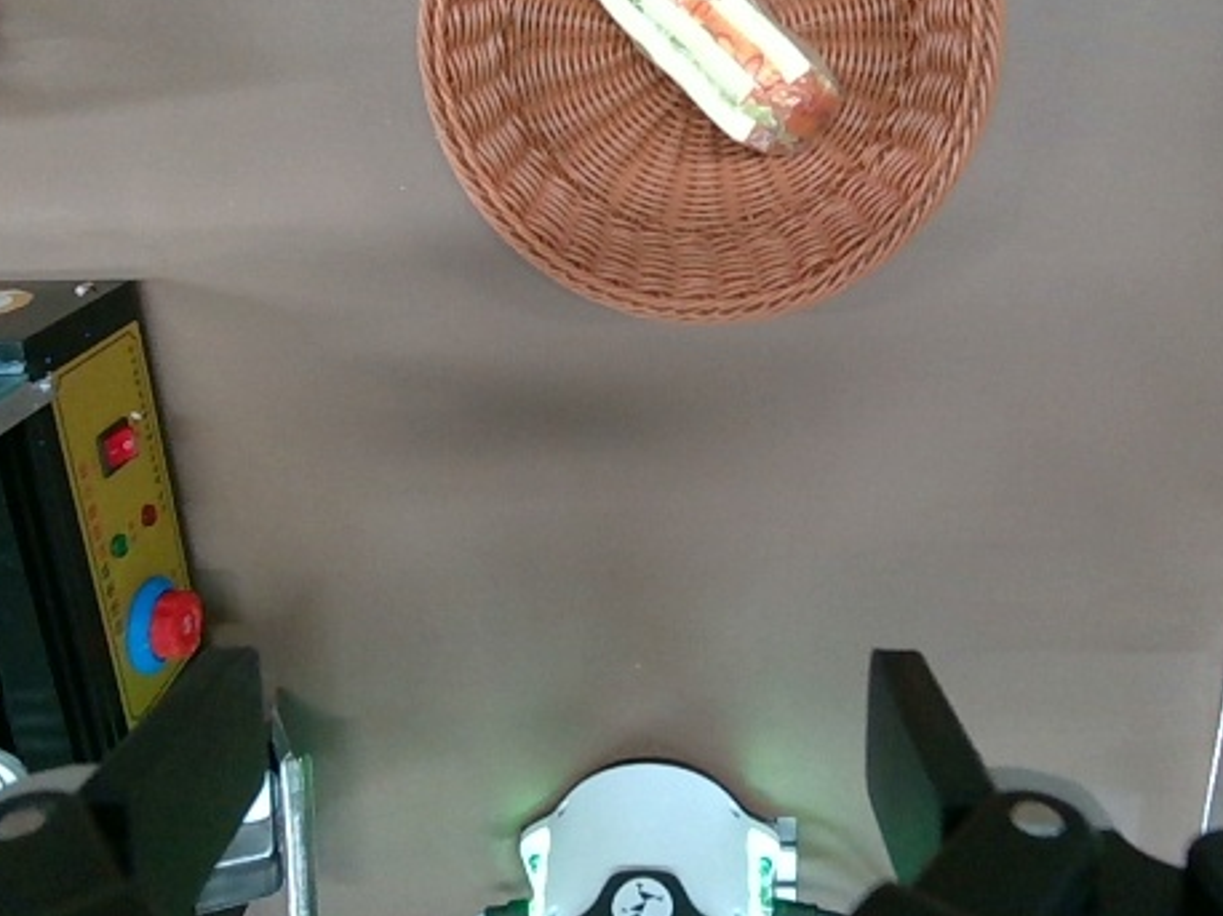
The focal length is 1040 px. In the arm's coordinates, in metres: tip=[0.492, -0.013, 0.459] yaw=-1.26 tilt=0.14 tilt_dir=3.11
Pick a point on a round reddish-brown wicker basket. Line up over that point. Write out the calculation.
Round reddish-brown wicker basket: at (551, 174)
Spot straight below the gripper: (662, 191)
Offset right in the picture: about -0.063 m
Offset up in the picture: about 0.011 m
Picture right, in the arm's axes = (cos(yaw), sin(yaw)) = (cos(-1.26), sin(-1.26)) = (0.306, -0.952)
Picture up, in the arm's axes = (-sin(yaw), cos(yaw)) = (0.952, 0.306)
Move = offset right * picture right + offset up * picture up = -0.063 * (0.306, -0.952) + 0.011 * (0.952, 0.306) = (-0.009, 0.063) m
Goal = tip + move = (0.492, -0.013) + (-0.009, 0.063) = (0.483, 0.050) m
Distance to move = sqrt((-0.009)^2 + 0.063^2) = 0.064 m
Lined up to begin with (within 0.02 m)? 0.064 >= 0.02, so no
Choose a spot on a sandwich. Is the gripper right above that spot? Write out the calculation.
Sandwich: at (714, 25)
Spot straight below the gripper: (662, 191)
Offset right in the picture: about 0.027 m
Offset up in the picture: about 0.092 m
Picture right, in the arm's axes = (cos(yaw), sin(yaw)) = (cos(-1.26), sin(-1.26)) = (0.306, -0.952)
Picture up, in the arm's axes = (-sin(yaw), cos(yaw)) = (0.952, 0.306)
Move = offset right * picture right + offset up * picture up = 0.027 * (0.306, -0.952) + 0.092 * (0.952, 0.306) = (0.096, 0.002) m
Goal = tip + move = (0.492, -0.013) + (0.096, 0.002) = (0.588, -0.011) m
Distance to move = sqrt(0.096^2 + 0.002^2) = 0.096 m
Lined up (within 0.02 m)? 0.096 >= 0.02, so no
